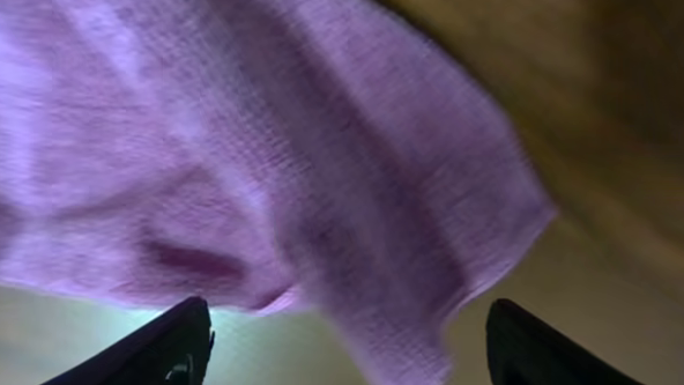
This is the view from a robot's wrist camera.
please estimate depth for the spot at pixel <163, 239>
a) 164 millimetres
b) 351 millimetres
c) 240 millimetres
a
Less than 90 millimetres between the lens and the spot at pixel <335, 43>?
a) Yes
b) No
b
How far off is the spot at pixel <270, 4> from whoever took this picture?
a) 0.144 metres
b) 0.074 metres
a
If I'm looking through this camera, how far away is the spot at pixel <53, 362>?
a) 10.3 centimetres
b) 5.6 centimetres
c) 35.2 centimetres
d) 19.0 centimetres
d
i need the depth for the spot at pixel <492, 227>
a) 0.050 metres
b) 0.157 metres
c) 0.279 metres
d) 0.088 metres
b
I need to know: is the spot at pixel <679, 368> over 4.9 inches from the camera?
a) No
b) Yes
b
